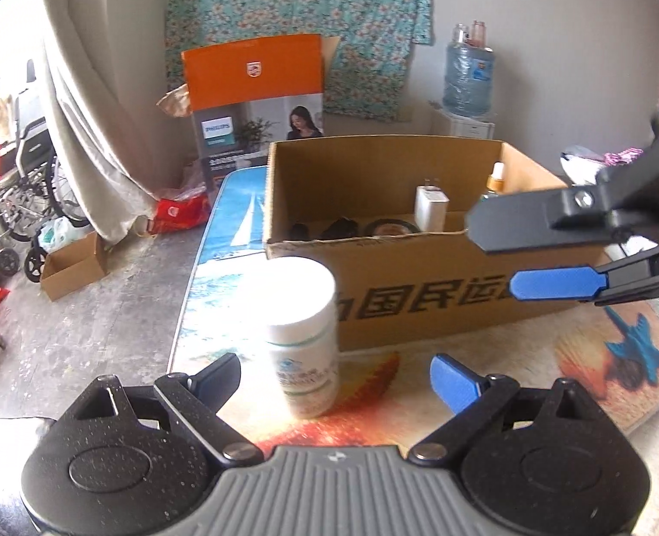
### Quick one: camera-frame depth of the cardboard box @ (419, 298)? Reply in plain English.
Close to 231 millimeters.

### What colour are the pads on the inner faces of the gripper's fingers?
Blue

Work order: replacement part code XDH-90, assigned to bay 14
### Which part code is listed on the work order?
The part code listed is XDH-90.

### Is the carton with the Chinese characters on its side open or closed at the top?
Open

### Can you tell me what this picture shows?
A black robot gripper faces a white bottle and an open carton holding a few items on a beach-patterned table, in a room with a curtain, a water jug and a wheelchair-like frame in the background.

